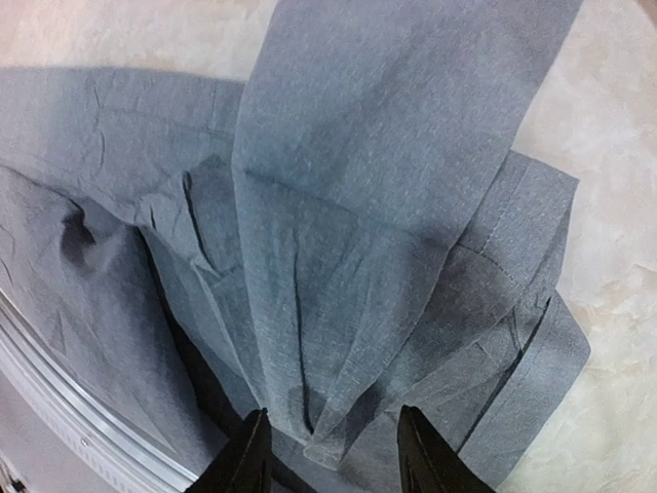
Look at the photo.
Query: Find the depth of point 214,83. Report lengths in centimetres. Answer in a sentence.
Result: The image puts point 214,83 at a depth of 17.9 cm.
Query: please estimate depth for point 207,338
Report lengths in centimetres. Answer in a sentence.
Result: The estimated depth of point 207,338 from the camera is 19.2 cm.
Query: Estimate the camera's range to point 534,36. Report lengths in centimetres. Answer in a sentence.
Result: From the viewpoint of this photo, point 534,36 is 13.4 cm away.
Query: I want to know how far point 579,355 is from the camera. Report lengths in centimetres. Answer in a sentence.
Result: The estimated depth of point 579,355 from the camera is 14.0 cm.
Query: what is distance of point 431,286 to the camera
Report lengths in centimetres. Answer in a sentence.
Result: The depth of point 431,286 is 13.6 cm.
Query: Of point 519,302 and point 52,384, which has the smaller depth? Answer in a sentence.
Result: Between point 519,302 and point 52,384, the one closer to the camera is point 519,302.
